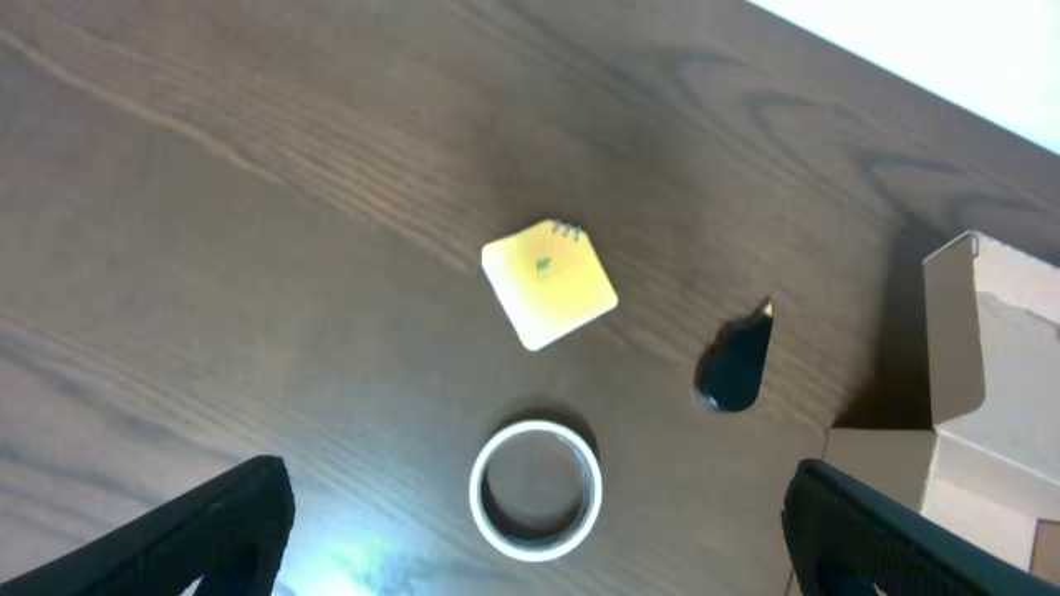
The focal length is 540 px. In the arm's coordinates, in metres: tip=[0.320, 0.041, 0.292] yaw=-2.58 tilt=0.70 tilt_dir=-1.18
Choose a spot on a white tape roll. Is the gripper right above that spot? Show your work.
White tape roll: pixel (542, 548)
Going straight down, the gripper lands at: (470, 438)
Gap right in the picture ≈ 0.050 m
Gap up in the picture ≈ -0.071 m
Picture right, in the arm's axes = (cos(yaw), sin(yaw)) = (cos(-2.58), sin(-2.58)) = (-0.846, -0.533)
Picture up, in the arm's axes = (-sin(yaw), cos(yaw)) = (0.533, -0.846)
Move = gap right × picture right + gap up × picture up = 0.050 × (-0.846, -0.533) + (-0.071) × (0.533, -0.846) = (-0.080, 0.033) m
Goal = tip + move = (0.320, 0.041) + (-0.080, 0.033) = (0.240, 0.074) m
Length of the move = √((-0.080)² + 0.033²) = 0.087 m
Lined up (within 0.02 m)? 0.087 ≥ 0.02, so no
